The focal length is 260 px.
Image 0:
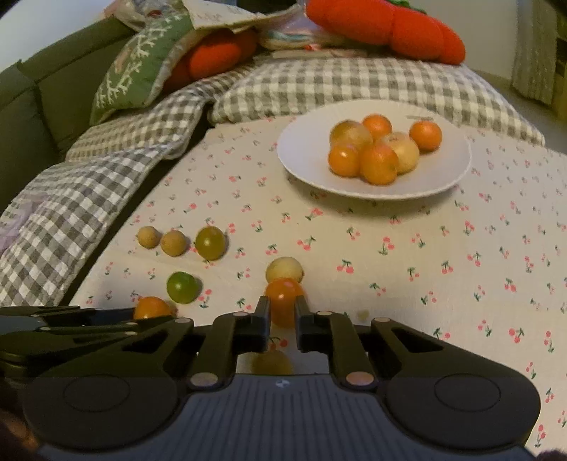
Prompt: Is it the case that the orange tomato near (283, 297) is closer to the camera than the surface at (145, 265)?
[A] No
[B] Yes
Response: B

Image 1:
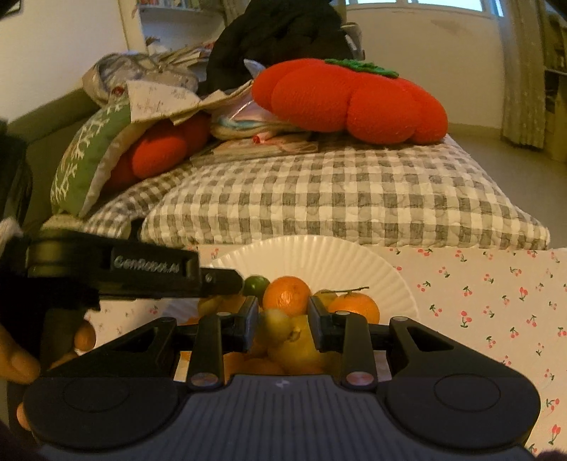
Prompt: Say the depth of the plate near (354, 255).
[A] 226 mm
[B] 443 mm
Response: A

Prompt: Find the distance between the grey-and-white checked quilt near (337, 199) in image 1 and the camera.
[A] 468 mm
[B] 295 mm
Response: B

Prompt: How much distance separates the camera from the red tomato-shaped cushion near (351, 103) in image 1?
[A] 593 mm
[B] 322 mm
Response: B

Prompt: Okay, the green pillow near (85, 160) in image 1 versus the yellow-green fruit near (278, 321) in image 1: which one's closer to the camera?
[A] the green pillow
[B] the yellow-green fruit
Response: B

